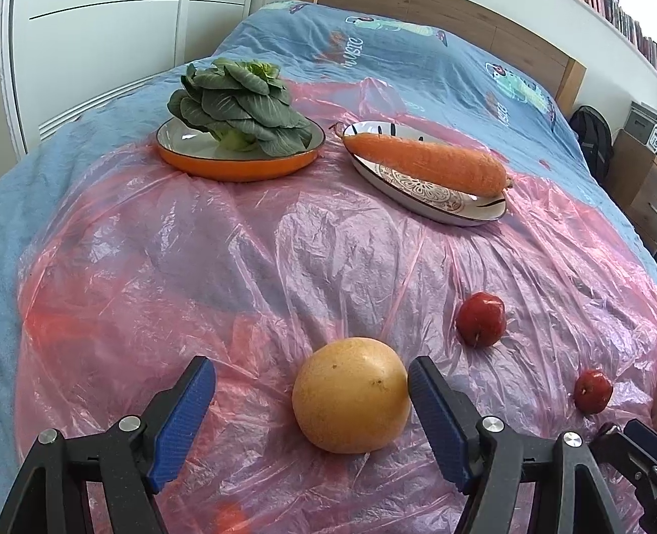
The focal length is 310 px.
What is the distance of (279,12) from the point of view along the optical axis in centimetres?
81.7

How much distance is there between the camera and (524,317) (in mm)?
191

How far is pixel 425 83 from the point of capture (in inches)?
30.17

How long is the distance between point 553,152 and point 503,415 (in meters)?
1.086

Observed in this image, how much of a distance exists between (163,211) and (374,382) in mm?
168

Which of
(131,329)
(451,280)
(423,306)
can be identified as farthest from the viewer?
(451,280)

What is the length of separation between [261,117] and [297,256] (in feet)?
0.475

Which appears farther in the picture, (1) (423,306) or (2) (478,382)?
(1) (423,306)

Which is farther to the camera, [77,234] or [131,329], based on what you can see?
[77,234]

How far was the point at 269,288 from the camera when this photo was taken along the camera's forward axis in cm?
15.7

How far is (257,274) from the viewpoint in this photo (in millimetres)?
162

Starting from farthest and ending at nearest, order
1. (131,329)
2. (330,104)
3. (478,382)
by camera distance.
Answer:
1. (330,104)
2. (478,382)
3. (131,329)

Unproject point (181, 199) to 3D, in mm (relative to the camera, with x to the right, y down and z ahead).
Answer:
(-102, -48, 196)

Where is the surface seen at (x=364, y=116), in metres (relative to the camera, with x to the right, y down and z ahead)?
(0.051, -0.205, 0.386)

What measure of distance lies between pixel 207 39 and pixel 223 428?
146.1 cm

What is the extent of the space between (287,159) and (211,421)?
206 mm

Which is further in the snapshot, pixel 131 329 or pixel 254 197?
pixel 254 197

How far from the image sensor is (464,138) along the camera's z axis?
1.284 ft

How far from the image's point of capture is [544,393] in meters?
0.149

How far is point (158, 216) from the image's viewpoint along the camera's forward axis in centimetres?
17.8

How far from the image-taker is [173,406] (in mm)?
78

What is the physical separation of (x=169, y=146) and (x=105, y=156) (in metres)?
0.064

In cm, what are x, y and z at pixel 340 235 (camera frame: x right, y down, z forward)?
(0.8, -2.1, 20.1)
